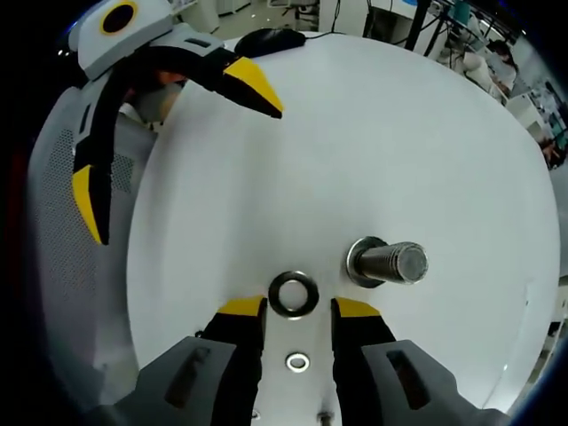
Can you tell how far the large upright bolt at x=388, y=263 is from the camera? (in centimetres)
about 7.1 centimeters
Is the large washer at x=294, y=295 nearer the camera than the spot at x=316, y=67 is?
yes
Does the spot at x=276, y=189 fall at a range of less than 30 centimeters from the camera?
yes
What's the depth of the spot at x=382, y=310 in this frame? (in centimetres)
about 12.0 centimeters
Depth estimate for the spot at x=371, y=132, please. (in centimetres)
about 15.4 centimeters
How far off is the large washer at x=294, y=295 from the spot at x=382, y=310? (in centimetres)
about 7.0 centimeters
From this vantage point, how far off is the spot at x=194, y=339? (in centimetres)
about 6.1 centimeters
Is distance camera to the spot at x=300, y=351 smaller than 9 centimeters?
no
